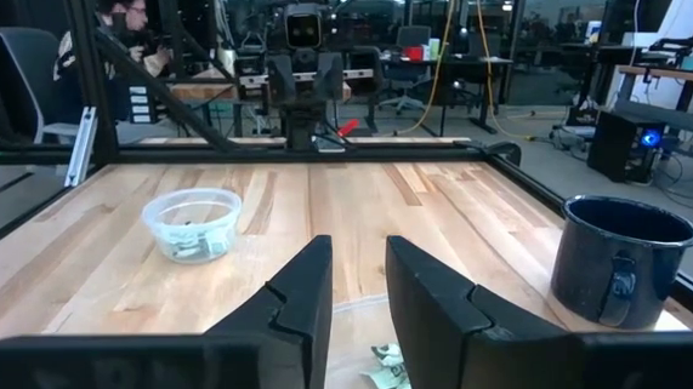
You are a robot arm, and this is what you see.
The distance from the camera to the black mug located at (618, 258) comes out to 1.1 feet.
Between the spot at pixel (147, 113) and the spot at pixel (688, 188), the one that comes first in depth is the spot at pixel (147, 113).
The depth of the spot at pixel (608, 244) is 1.1 feet.
Relative to the camera, the spot at pixel (471, 29) sits at a depth of 12.3 feet.
